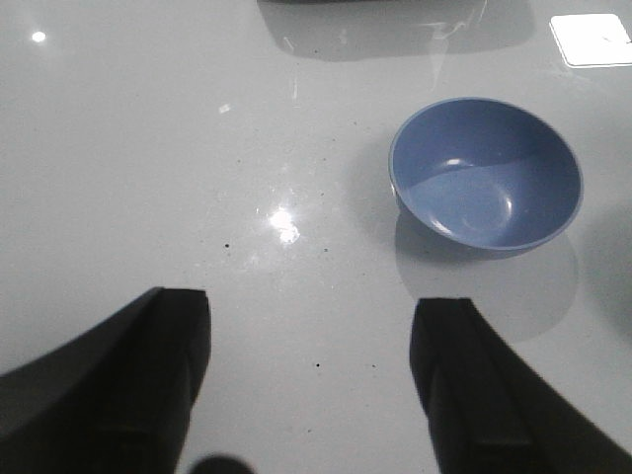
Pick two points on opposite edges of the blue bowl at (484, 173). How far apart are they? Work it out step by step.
Physical span: about 13.3 cm
Edges: (403, 124), (568, 224)
Span in the image = sqrt((568 - 403)^2 + (224 - 124)^2) = 193 px
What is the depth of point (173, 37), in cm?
51.1
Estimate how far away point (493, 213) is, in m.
0.389
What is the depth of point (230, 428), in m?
0.313
